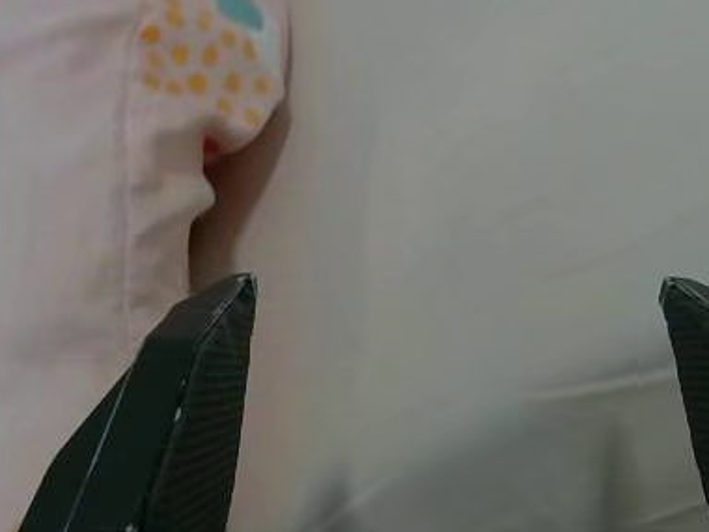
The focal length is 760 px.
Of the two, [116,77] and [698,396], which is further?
[116,77]

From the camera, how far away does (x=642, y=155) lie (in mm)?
206

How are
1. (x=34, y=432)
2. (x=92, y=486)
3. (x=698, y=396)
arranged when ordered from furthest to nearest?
(x=34, y=432) → (x=698, y=396) → (x=92, y=486)

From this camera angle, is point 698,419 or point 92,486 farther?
point 698,419

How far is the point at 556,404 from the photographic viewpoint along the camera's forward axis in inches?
7.84

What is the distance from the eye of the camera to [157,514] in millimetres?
73

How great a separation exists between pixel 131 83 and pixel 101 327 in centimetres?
8.0

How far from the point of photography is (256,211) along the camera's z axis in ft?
0.885

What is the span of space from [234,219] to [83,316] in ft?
0.300

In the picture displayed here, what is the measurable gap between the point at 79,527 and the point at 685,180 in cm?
17.5

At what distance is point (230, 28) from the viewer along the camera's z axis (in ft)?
0.913

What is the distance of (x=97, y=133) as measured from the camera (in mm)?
216

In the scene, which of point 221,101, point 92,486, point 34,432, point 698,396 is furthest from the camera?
point 221,101

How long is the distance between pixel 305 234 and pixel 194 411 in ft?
0.555

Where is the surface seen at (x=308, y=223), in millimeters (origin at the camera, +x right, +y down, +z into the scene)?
(-15, -14, 252)

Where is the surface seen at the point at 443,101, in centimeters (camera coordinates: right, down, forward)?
(3.0, -5.5, 25.1)

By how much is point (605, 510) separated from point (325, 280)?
10.1 centimetres

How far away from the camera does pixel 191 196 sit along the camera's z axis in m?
0.236

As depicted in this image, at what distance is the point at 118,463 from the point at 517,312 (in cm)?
14.7

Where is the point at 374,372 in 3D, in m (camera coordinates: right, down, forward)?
(0.006, 0.029, 0.216)

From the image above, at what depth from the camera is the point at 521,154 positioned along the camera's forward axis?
0.742 feet

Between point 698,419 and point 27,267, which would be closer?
point 698,419

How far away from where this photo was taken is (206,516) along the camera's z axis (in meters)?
0.087
